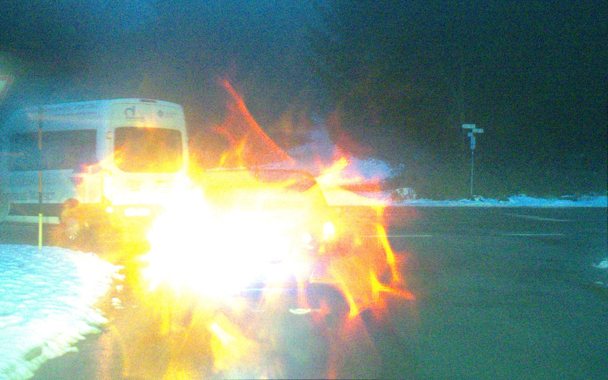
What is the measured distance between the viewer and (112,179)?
63.2 ft

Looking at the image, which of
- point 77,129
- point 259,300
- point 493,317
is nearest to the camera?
point 259,300

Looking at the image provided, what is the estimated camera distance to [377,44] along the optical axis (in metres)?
57.7

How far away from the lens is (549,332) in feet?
33.7

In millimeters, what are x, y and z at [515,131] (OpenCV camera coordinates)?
(9721, -2451, 49378)

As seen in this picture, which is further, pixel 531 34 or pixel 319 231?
pixel 531 34

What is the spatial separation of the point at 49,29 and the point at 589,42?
116 feet

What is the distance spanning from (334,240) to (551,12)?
43.7 meters

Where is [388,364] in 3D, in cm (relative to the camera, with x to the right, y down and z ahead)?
(68, 140, 853)

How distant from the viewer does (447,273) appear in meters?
15.3

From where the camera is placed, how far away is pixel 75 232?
19.7 metres

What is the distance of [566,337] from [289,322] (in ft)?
8.41

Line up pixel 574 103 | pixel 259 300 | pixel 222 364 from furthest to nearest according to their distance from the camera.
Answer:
pixel 574 103
pixel 259 300
pixel 222 364

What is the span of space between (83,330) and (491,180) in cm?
3290

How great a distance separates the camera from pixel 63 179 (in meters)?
20.4

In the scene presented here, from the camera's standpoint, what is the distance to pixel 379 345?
31.1ft

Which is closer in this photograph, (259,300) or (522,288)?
(259,300)

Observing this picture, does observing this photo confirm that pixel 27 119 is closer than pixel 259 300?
No

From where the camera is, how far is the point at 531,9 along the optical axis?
49718mm

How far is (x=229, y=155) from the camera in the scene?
31.0 ft

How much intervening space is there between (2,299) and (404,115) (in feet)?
152

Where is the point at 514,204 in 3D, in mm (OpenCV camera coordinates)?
(7151, 597, 36568)

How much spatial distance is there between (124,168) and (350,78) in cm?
3794
